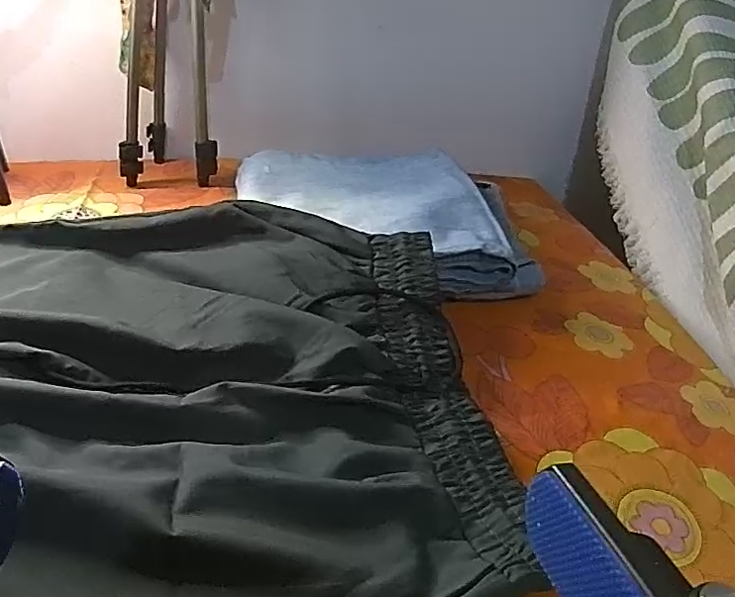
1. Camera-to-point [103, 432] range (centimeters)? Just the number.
32.1
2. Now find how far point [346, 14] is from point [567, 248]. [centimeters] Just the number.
36.8
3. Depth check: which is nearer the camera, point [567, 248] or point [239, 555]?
point [239, 555]
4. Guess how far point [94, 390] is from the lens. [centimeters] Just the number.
34.2
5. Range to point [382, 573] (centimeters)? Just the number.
27.2
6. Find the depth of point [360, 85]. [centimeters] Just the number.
72.6
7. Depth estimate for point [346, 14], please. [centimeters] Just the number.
67.4
